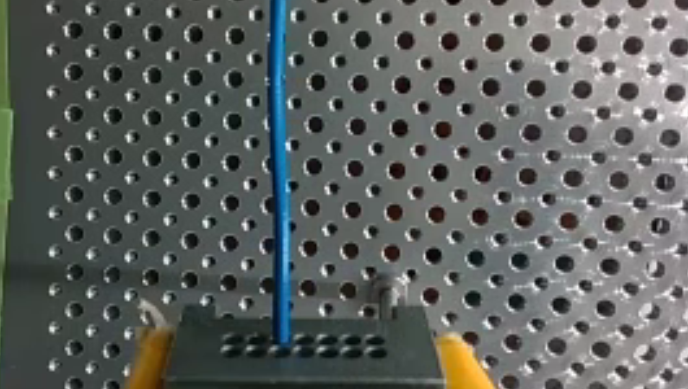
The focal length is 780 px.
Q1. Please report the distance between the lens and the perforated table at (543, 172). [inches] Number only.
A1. 14.6

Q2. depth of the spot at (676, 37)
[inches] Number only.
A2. 14.3

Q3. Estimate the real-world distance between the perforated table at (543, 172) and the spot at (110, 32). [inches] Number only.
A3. 8.6

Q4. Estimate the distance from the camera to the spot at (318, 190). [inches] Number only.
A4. 14.9

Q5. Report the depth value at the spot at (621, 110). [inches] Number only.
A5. 14.4

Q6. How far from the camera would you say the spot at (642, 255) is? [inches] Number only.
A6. 14.6

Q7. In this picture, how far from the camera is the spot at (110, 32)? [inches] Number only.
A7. 15.0

